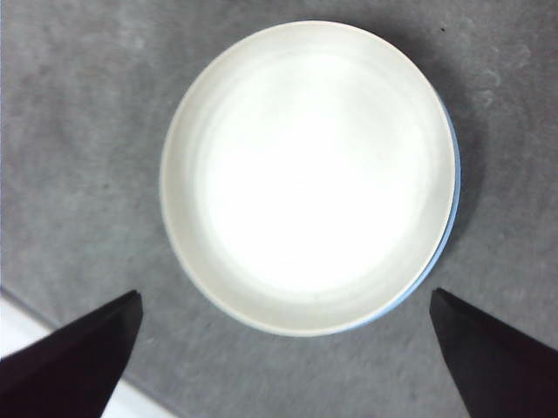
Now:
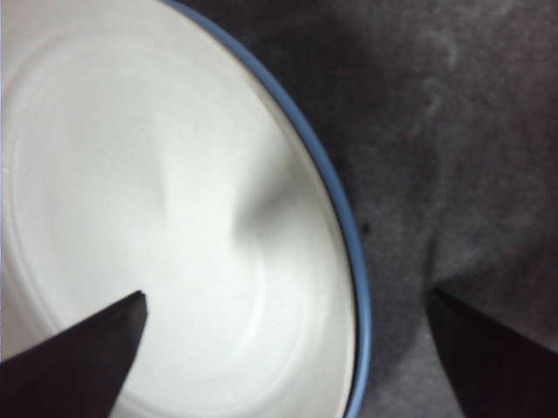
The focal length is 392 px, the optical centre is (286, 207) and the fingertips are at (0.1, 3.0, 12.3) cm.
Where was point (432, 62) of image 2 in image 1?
[488, 83]
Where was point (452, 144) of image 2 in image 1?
[496, 121]
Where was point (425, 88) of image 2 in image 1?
[484, 95]
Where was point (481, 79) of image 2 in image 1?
[511, 92]
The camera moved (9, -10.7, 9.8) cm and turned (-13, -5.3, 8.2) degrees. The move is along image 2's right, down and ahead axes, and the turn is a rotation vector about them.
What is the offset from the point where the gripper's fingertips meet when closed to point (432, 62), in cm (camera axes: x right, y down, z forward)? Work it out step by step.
In image 1: (488, 83)
Lens distortion: small
With the camera's turn undone = (488, 83) rotated by (13, 5.3, -8.2) degrees = (534, -72)
Parallax in y = -72 - 62 = -134 px
Pixels from centre = -72 - 207 = -279 px
Depth = (focal length · move down - pixels from centre · move ahead) / parallax = (392 · (-10.7) - (-279) · 9.8) / (-134) = (-4194.4 - (-2734.2)) / (-134) = -1460.2 / (-134) = 10.9 cm
Right of the camera = (x - centre x) · depth / focal length = (432 - 286) · 10.9 / 392 = 4.1 cm
Down from the camera = (y - centre y) · depth / focal length = (62 - 207) · 10.9 / 392 = -4.0 cm
Offset = (right, down, depth) - fingertips = (4.1, -4.0, 10.9) - (0.1, 3.0, 12.3) = (4.0, -7.0, -1.4) cm
If I closed now, would that point be between the fingertips? no
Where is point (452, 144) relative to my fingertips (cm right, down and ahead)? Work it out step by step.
In image 1: (496, 121)
Lens distortion: small
With the camera's turn undone = (496, 121) rotated by (13, 5.3, -8.2) degrees = (544, -25)
Parallax in y = -25 - 144 = -169 px
Pixels from centre = -25 - 207 = -232 px
Depth = (focal length · move down - pixels from centre · move ahead) / parallax = (392 · (-10.7) - (-232) · 9.8) / (-169) = (-4194.4 - (-2273.6)) / (-169) = -1920.8 / (-169) = 11.4 cm
Right of the camera = (x - centre x) · depth / focal length = (452 - 286) · 11.4 / 392 = 4.8 cm
Down from the camera = (y - centre y) · depth / focal length = (144 - 207) · 11.4 / 392 = -1.8 cm
Offset = (right, down, depth) - fingertips = (4.8, -1.8, 11.4) - (0.1, 3.0, 12.3) = (4.7, -4.8, -0.9) cm
If I closed now, would that point be between the fingertips? no
